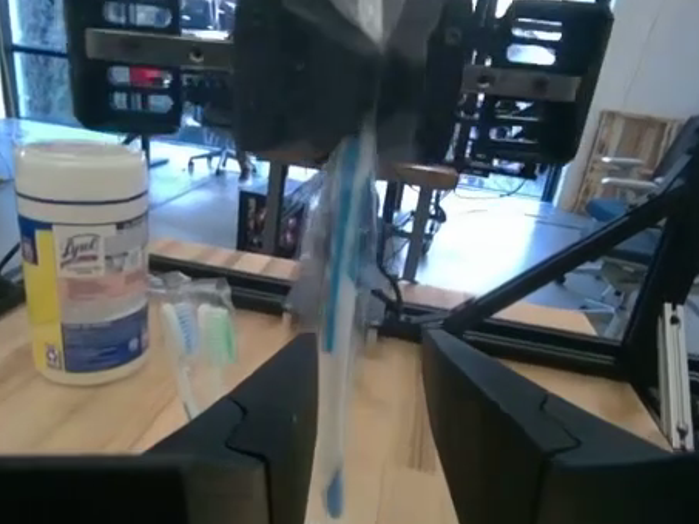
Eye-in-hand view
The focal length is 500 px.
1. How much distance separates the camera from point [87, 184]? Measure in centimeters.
39.6
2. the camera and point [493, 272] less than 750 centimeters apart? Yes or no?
yes
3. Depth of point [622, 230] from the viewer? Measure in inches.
21.7
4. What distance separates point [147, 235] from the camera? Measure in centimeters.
46.1
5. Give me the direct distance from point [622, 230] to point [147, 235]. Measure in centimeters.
49.3
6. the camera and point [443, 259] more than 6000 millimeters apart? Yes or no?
no
